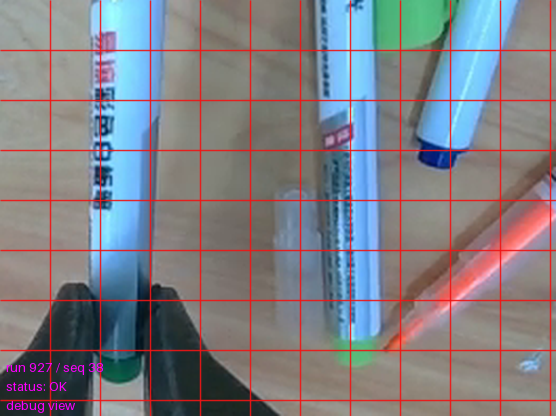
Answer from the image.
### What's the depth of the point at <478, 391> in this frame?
Measured from the camera, the point at <478, 391> is 19.7 centimetres away.

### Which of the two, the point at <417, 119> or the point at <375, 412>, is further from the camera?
Comparing the point at <375, 412> and the point at <417, 119>, the more distant object is the point at <375, 412>.

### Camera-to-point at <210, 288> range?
From the lens, the point at <210, 288> is about 18.0 centimetres away.

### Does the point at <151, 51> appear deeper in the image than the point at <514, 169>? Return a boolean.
false

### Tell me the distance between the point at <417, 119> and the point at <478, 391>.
The real-world distance between the point at <417, 119> and the point at <478, 391> is approximately 6.9 centimetres.

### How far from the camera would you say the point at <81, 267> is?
From the viewpoint of this photo, the point at <81, 267> is 17.5 centimetres away.

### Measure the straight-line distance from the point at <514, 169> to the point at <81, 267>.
As the crow flies, the point at <514, 169> to the point at <81, 267> is 9.1 centimetres.

